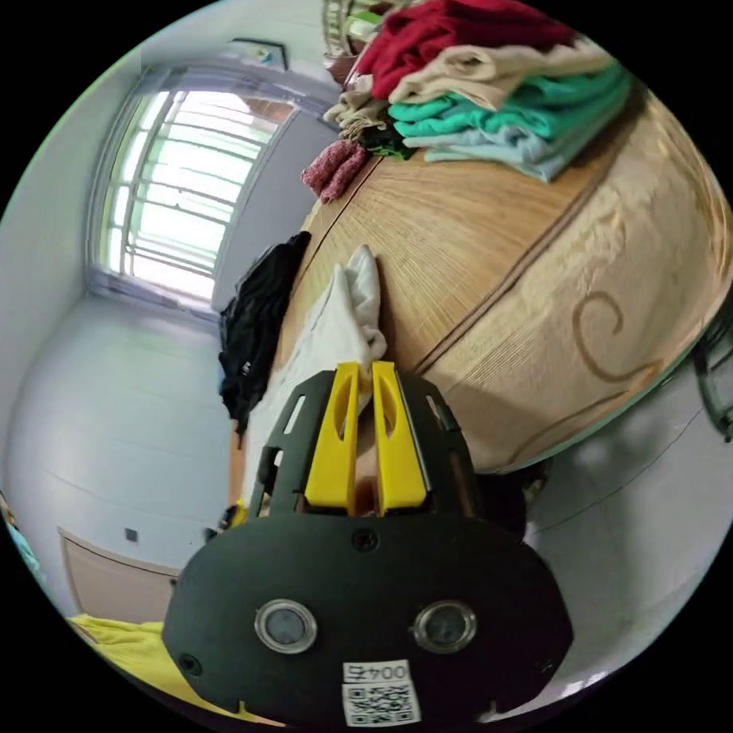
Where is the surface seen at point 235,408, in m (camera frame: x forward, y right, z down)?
(1.397, -0.936, 0.294)

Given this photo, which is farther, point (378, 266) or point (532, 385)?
point (378, 266)

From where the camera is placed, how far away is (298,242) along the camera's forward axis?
41.03 inches

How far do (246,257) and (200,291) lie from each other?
3.177 feet

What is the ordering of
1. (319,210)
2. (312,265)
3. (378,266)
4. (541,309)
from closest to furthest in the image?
1. (541,309)
2. (378,266)
3. (312,265)
4. (319,210)

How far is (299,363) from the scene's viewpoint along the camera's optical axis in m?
0.500

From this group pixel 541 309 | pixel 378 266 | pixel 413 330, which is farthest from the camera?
pixel 378 266

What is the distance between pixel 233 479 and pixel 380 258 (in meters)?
1.557

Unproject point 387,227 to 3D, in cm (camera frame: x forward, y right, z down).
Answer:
(38.1, 3.9, -27.1)

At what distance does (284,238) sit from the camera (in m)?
2.058

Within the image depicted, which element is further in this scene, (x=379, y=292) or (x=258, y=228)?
(x=258, y=228)

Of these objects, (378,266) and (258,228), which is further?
(258,228)

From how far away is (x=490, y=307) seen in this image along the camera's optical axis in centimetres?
17.0

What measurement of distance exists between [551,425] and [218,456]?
2.485 meters

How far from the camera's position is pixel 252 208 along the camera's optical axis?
173.5cm

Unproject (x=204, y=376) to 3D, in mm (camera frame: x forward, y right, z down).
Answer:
(2236, -1945, 113)

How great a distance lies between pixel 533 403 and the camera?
152 millimetres

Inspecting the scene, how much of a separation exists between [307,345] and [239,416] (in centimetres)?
100.5

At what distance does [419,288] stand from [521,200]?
15.8 centimetres

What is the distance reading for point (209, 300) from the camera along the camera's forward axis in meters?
2.531

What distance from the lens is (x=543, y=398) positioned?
0.147 metres

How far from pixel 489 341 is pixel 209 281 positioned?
3295 mm

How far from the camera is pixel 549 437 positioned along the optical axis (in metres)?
0.169
